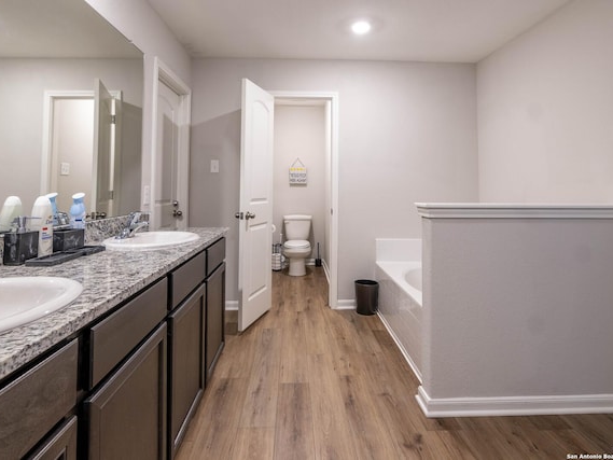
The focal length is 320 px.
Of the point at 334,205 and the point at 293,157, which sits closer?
the point at 334,205

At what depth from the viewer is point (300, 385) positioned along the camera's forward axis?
1831mm

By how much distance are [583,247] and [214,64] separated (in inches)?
121

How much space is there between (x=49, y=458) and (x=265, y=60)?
10.2ft

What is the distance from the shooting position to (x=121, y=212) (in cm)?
191

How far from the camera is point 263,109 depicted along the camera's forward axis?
2800mm

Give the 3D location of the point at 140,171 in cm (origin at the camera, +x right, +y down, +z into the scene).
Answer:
(-106, -37, 210)

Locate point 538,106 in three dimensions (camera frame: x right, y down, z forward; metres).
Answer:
(1.70, -0.91, 2.33)

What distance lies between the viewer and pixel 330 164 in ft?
10.4

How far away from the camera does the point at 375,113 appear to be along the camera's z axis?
3.04 metres

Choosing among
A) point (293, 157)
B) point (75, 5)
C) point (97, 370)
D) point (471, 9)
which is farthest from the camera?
point (293, 157)

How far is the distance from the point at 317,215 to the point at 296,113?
162 cm

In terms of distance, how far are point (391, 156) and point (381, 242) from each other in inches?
32.5

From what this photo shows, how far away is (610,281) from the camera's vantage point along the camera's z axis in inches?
64.0

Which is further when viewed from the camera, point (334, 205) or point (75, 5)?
point (334, 205)

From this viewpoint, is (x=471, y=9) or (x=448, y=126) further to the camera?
(x=448, y=126)

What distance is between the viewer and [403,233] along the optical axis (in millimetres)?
3072

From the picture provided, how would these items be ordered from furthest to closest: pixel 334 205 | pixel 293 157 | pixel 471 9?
pixel 293 157 → pixel 334 205 → pixel 471 9

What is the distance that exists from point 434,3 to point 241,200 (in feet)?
6.27

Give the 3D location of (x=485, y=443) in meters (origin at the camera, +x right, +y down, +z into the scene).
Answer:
(0.79, 0.94, 1.40)

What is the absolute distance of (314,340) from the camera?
239cm

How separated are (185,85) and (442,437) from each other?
3.03m

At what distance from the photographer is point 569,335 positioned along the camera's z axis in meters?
1.61
